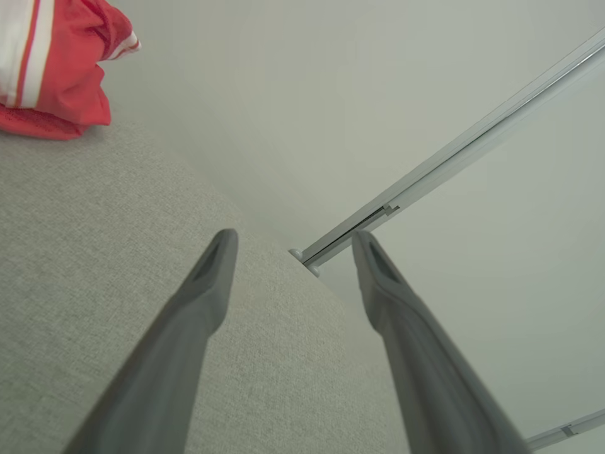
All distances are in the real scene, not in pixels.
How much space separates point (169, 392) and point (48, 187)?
23.3 centimetres

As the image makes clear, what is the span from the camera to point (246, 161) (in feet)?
2.299

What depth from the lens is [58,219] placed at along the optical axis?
0.212 m

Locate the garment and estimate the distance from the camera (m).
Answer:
(9,69), 0.191 m

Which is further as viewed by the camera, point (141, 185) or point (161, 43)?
point (161, 43)

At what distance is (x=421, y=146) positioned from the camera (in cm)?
66.3

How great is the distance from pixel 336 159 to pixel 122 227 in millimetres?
515

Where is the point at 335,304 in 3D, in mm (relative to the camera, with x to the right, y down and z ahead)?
(52, 121, 483)

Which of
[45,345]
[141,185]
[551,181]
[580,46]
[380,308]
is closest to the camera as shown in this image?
[380,308]

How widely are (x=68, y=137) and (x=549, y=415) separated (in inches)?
61.03

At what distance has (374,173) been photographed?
2.287 ft

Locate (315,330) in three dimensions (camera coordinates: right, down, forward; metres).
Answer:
(0.016, 0.125, 0.374)

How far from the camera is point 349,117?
0.643m

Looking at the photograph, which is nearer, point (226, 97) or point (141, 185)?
point (141, 185)

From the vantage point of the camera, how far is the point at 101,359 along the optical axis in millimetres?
182

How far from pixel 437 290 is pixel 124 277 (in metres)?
0.804

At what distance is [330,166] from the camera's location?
2.282 ft

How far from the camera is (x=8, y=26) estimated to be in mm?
193
